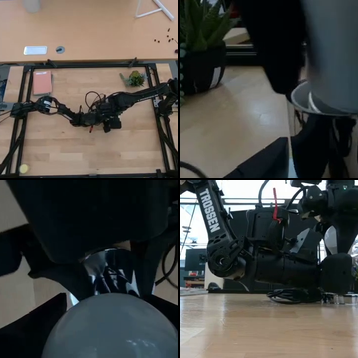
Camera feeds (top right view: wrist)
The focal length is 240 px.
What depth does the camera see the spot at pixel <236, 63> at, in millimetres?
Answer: Its depth is about 448 millimetres.
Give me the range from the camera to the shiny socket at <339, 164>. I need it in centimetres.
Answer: Looks like 7.4 centimetres.
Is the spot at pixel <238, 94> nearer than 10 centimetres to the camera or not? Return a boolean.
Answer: false
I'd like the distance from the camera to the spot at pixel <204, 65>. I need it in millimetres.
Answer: 320 millimetres.
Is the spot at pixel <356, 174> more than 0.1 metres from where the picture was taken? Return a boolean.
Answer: false
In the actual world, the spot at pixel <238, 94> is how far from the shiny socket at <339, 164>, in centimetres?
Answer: Roughly 25.1 centimetres.
